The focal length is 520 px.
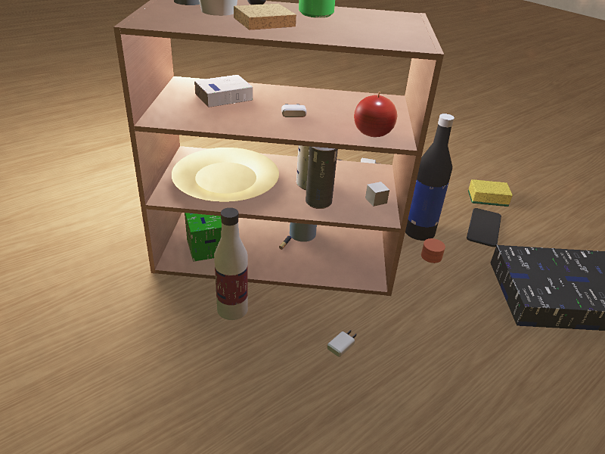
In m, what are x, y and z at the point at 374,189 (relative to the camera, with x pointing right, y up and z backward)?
(0.142, 0.074, -1.018)

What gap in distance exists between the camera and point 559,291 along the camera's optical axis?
3.394ft

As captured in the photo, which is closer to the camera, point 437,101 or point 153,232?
point 153,232

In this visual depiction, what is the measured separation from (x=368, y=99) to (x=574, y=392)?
0.62 meters

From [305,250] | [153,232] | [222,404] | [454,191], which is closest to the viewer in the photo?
[222,404]

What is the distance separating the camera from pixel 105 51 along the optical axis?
2.19 m

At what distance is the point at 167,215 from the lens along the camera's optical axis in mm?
1135

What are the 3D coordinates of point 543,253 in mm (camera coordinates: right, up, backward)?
(529, -57, -1135)

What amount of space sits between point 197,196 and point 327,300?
335 millimetres

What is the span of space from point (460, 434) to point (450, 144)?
3.466 ft

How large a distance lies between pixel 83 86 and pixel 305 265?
124.5cm

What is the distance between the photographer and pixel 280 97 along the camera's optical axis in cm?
103.0

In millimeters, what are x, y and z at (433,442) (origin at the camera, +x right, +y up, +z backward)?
(206, -338, -810)

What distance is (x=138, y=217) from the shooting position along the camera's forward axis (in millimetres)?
1245

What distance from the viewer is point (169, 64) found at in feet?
3.46

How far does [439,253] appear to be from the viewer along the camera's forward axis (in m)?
1.15

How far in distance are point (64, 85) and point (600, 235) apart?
5.881 feet

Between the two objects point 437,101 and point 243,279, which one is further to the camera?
point 437,101

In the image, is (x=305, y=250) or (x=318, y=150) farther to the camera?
(x=305, y=250)

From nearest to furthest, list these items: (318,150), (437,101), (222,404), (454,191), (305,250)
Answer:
1. (222,404)
2. (318,150)
3. (305,250)
4. (454,191)
5. (437,101)

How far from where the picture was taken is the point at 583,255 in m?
1.14

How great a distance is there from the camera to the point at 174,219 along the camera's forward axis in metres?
1.19

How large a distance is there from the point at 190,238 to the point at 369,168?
421 mm
